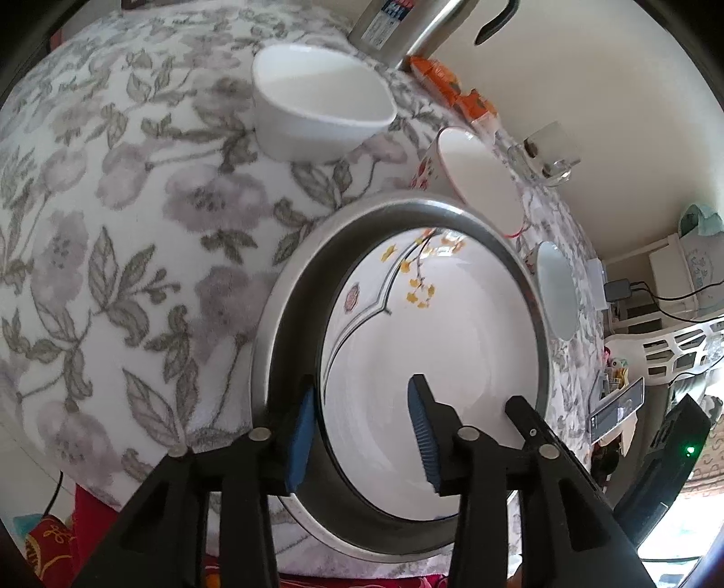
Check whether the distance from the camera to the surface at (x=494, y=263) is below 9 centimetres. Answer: No.
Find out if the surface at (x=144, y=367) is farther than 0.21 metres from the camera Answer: No.
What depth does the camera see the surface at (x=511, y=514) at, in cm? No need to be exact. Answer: 23
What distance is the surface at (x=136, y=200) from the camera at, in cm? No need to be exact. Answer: 13
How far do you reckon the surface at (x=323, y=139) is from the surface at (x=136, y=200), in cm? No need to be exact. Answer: 14
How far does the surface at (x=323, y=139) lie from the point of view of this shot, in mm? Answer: 163
